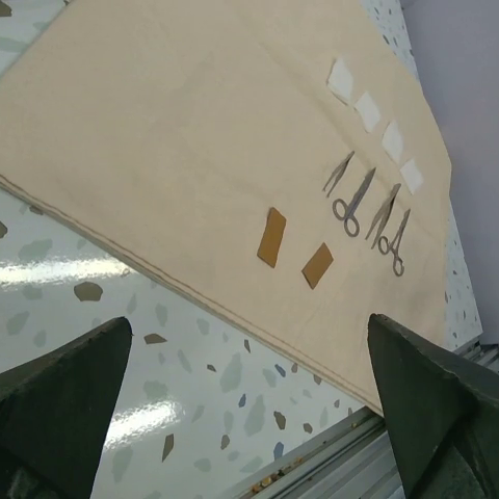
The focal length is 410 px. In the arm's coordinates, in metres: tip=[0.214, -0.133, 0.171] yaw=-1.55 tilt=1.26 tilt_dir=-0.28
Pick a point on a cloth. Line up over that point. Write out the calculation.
Cloth: at (155, 124)
Going straight down, the gripper lands at: (86, 345)
Error right in the image ≈ 0.032 m
Error up in the image ≈ 0.181 m
Image right, in the arm's axes = (cos(yaw), sin(yaw)) = (cos(-1.55), sin(-1.55)) = (0.021, -1.000)
Image up, in the arm's axes = (-sin(yaw), cos(yaw)) = (1.000, 0.021)
Move = error right · image right + error up · image up = 0.032 · (0.021, -1.000) + 0.181 · (1.000, 0.021) = (0.182, -0.028) m
Target = tip + move = (0.214, -0.133) + (0.182, -0.028) = (0.396, -0.161) m
Length of the move = √(0.182² + (-0.028)²) = 0.184 m
Lined up already (within 0.02 m)? 0.184 ≥ 0.02, so no
